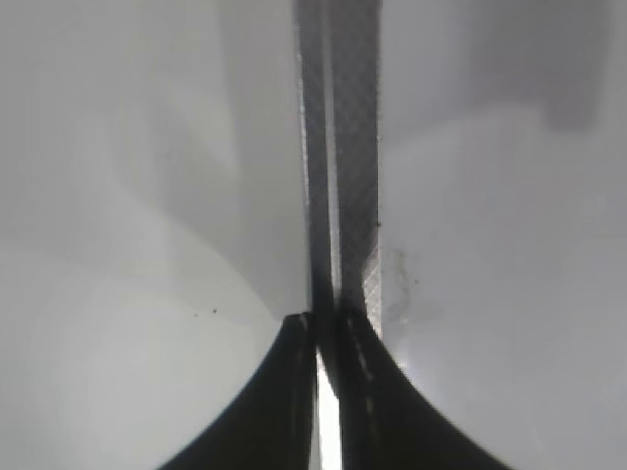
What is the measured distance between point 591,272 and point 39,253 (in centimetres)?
17.9

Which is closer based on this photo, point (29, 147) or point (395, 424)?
point (395, 424)

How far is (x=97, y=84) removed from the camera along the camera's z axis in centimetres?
14.6

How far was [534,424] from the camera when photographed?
184mm

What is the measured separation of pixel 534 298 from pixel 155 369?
13.1 centimetres

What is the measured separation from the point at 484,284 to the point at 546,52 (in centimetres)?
7.3

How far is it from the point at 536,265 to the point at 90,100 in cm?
14.7

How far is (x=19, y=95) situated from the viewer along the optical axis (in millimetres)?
151

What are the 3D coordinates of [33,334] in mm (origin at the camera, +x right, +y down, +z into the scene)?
(-95, 33, 176)

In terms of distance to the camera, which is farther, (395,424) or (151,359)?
(151,359)

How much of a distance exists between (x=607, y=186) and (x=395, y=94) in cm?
7.3

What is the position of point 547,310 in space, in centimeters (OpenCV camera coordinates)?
(7.9, 2.5, 17.2)

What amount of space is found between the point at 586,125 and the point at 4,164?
0.581ft

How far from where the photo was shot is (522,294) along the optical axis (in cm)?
17.0

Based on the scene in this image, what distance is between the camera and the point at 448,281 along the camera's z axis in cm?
17.0

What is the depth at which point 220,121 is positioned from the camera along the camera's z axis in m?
0.149

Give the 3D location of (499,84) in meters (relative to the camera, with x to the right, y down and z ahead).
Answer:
(0.054, -0.044, 0.147)

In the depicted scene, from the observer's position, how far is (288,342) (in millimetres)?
102

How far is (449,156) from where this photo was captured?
0.154 meters

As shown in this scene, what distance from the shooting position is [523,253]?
165 mm
